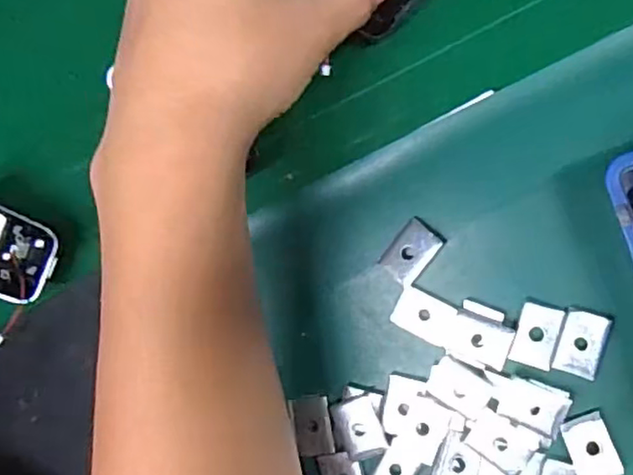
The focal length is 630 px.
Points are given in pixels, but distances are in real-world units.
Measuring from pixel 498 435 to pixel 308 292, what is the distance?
0.370 ft

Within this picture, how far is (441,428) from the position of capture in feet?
0.917

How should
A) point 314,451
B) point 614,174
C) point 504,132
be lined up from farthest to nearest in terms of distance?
point 314,451, point 504,132, point 614,174

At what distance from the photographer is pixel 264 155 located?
1.043 ft

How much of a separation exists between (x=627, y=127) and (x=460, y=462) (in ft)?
0.554

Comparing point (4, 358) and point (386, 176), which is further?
point (4, 358)

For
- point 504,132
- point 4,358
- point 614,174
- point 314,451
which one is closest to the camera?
point 614,174

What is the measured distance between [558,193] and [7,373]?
0.291 metres

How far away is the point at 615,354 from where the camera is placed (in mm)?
263

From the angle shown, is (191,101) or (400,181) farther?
(400,181)

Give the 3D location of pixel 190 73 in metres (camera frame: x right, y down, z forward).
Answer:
(-0.040, -0.054, 0.216)

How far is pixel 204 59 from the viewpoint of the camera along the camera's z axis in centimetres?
21.9

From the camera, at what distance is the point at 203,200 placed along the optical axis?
21.1cm

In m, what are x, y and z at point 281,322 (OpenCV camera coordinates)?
(-0.016, 0.043, 0.317)

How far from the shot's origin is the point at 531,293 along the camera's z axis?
0.901ft

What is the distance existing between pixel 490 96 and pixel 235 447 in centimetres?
18.2

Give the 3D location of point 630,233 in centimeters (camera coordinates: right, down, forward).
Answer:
(11.0, -0.1, 20.6)

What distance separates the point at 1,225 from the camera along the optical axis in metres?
0.362

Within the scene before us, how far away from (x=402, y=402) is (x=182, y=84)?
16.9 centimetres

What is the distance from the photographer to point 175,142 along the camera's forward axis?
8.35 inches

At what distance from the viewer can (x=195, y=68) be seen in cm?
21.7

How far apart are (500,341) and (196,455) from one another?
137mm

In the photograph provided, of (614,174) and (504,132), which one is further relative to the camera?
(504,132)
